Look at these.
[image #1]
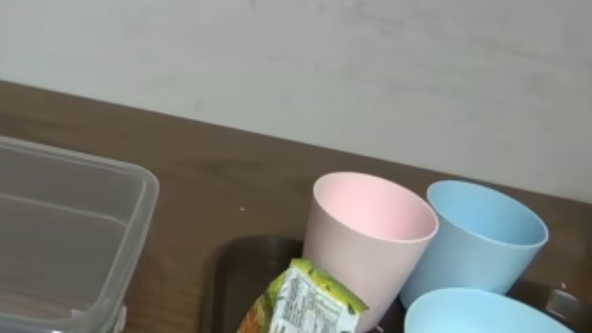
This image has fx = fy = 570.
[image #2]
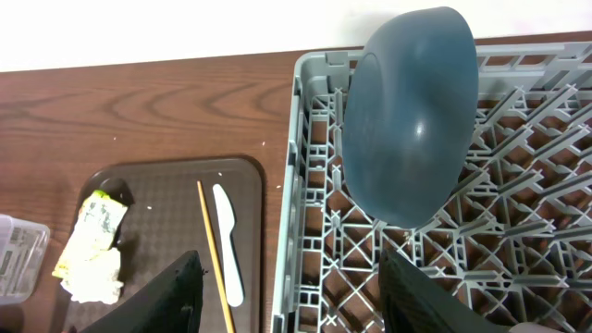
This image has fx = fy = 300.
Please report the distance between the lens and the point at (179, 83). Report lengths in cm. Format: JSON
{"answer_cm": 54.7}

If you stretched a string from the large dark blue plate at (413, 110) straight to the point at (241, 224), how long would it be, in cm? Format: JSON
{"answer_cm": 30.2}

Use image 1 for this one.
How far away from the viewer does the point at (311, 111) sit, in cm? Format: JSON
{"answer_cm": 61.7}

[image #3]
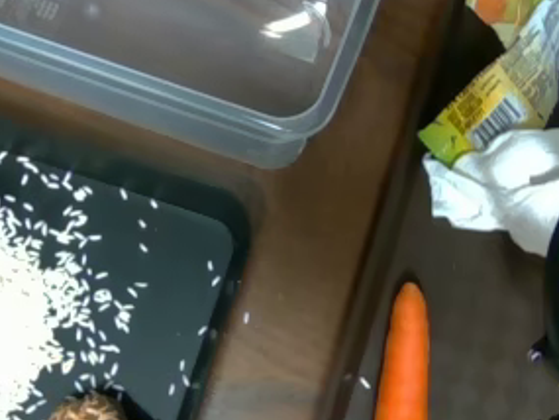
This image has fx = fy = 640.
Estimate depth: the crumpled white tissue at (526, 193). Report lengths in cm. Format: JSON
{"answer_cm": 33.4}

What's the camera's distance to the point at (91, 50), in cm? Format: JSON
{"answer_cm": 37.7}

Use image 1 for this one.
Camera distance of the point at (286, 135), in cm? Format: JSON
{"answer_cm": 62.8}

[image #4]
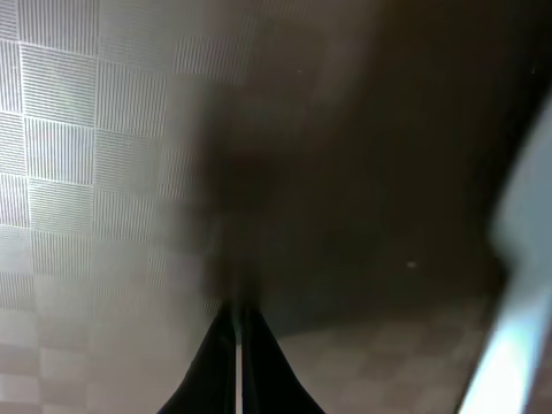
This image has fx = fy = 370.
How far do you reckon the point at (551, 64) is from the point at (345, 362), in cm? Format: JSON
{"answer_cm": 8.5}

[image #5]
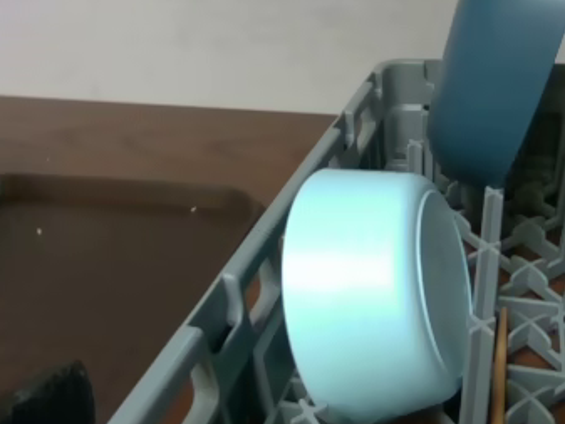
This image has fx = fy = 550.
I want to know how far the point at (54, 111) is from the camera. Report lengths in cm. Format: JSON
{"answer_cm": 74.1}

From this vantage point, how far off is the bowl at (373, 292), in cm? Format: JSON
{"answer_cm": 19.9}

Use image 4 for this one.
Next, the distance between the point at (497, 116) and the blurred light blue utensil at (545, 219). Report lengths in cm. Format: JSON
{"answer_cm": 3.0}

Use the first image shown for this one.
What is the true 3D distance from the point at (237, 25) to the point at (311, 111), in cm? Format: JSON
{"answer_cm": 11.7}

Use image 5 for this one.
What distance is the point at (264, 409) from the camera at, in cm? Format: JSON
{"answer_cm": 26.8}

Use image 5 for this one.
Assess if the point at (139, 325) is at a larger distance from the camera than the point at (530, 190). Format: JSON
{"answer": false}

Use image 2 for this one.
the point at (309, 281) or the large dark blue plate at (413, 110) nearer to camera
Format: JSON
{"answer": "large dark blue plate at (413, 110)"}

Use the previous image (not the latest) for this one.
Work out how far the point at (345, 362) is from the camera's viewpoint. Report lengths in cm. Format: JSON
{"answer_cm": 11.0}

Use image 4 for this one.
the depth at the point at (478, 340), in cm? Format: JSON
{"answer_cm": 11.3}

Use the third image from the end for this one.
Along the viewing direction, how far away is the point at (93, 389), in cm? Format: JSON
{"answer_cm": 33.3}

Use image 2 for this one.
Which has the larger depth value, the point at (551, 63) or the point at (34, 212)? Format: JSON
{"answer": "point at (34, 212)"}

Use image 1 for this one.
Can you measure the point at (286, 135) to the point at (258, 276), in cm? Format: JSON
{"answer_cm": 25.8}

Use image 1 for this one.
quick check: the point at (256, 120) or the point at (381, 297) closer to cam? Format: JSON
{"answer": "point at (381, 297)"}

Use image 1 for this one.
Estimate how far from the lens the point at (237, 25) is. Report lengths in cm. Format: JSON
{"answer_cm": 57.7}

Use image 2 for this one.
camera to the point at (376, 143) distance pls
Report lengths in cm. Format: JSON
{"answer_cm": 22.9}

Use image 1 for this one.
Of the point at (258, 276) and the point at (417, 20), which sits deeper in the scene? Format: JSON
{"answer": "point at (417, 20)"}

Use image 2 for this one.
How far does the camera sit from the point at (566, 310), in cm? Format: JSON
{"answer_cm": 33.8}

